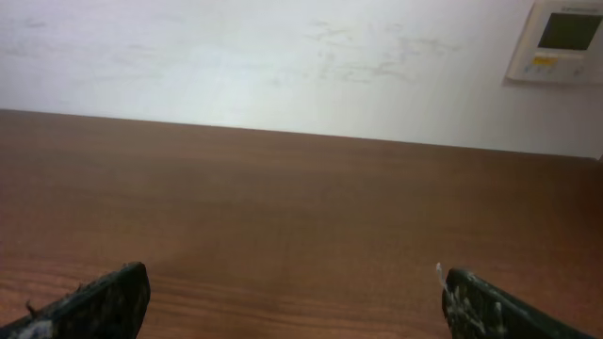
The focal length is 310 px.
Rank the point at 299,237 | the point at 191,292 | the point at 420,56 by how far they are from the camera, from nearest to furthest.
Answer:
the point at 191,292 → the point at 299,237 → the point at 420,56

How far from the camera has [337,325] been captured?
26.5 cm

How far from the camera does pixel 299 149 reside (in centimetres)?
56.5

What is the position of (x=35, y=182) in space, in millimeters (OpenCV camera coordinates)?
(-371, 19, 426)

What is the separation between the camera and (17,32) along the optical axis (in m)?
0.572

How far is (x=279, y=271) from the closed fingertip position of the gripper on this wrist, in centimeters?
23.1

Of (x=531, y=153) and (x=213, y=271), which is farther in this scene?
(x=531, y=153)

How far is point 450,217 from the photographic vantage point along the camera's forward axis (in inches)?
16.14

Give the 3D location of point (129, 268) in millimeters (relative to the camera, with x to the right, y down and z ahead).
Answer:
(-48, 28, 86)

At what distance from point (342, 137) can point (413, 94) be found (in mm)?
156

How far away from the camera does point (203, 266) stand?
0.314 m

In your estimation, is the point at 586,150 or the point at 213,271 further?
the point at 586,150

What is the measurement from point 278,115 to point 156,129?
243mm

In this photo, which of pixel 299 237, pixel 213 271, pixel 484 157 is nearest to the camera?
pixel 213 271

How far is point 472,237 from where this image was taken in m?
0.377

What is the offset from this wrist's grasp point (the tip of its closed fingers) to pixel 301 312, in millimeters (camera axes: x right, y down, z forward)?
(3, 95, 180)

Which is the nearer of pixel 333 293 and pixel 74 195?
pixel 333 293

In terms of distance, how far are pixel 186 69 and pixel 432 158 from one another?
1.628ft

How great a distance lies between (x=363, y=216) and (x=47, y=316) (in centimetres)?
36.9

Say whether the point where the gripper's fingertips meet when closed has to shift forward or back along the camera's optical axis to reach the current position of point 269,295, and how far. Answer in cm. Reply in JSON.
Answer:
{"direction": "forward", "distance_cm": 19.3}

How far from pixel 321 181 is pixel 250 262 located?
0.191 m

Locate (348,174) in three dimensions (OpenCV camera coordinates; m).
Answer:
(0.080, 0.010, 0.495)

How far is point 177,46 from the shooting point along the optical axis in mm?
565

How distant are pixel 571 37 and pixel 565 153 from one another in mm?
234

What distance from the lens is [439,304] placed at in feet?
0.949

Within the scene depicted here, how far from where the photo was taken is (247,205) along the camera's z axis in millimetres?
409

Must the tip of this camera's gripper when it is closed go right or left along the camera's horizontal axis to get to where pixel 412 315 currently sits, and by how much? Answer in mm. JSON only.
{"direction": "right", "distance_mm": 104}
